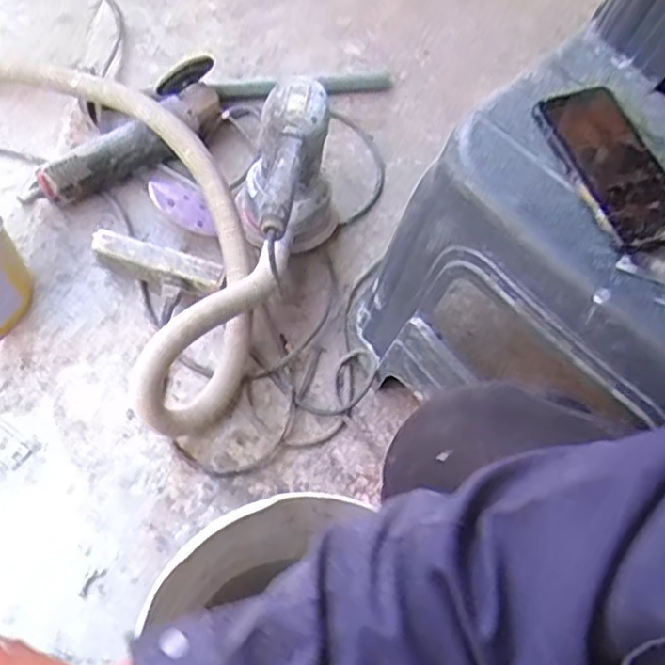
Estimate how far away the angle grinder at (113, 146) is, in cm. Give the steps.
Opposite edges: (22, 204), (213, 63)
Physical size ≈ 32.1 cm
Size in pixels = √((213 - 22)² + (204 - 63)²) = 237 px
Focal length ≈ 720 px
Depth = focal length × physical size / size in pixels = 720 × 32.1 / 237 = 97.5 cm
